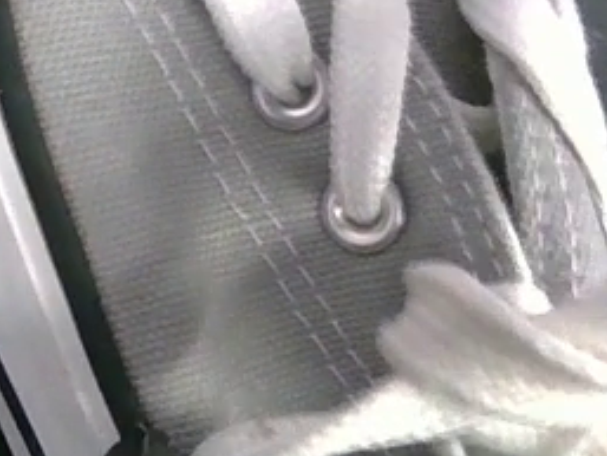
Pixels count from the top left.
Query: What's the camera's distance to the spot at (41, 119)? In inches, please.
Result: roughly 3.7 inches
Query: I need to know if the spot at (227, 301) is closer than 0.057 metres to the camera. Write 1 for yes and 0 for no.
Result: 0
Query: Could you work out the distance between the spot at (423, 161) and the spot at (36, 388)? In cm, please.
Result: roughly 4.8 centimetres
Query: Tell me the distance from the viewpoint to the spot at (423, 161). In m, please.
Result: roughly 0.102 metres
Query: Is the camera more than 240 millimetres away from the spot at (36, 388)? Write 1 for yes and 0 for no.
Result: 0
